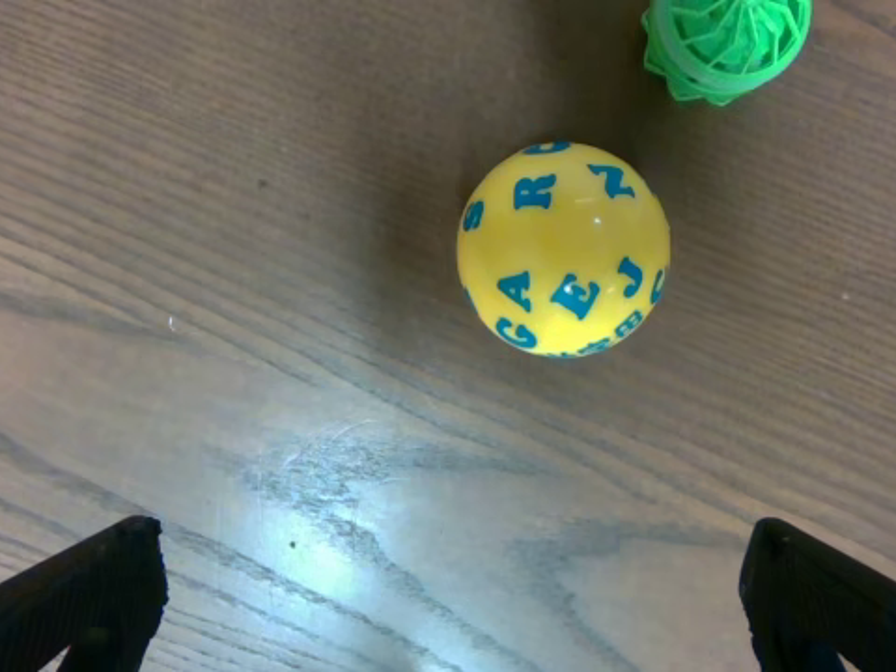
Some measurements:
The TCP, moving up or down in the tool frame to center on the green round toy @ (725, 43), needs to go 7.2cm up.
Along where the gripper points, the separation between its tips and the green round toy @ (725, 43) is 14.9cm.
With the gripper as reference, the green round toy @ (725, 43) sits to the right.
